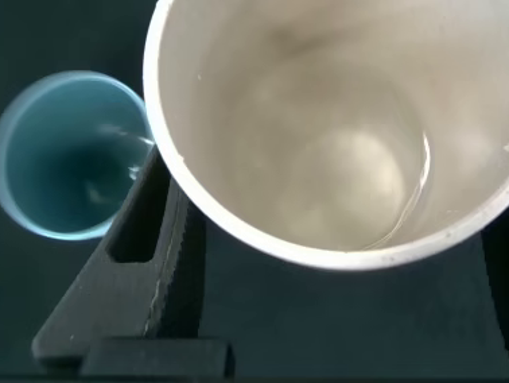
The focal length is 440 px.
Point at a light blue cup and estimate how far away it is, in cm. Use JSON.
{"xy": [70, 143], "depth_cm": 22.6}
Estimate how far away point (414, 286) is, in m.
0.259
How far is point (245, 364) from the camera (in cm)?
25.7
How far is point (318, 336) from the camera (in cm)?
25.8
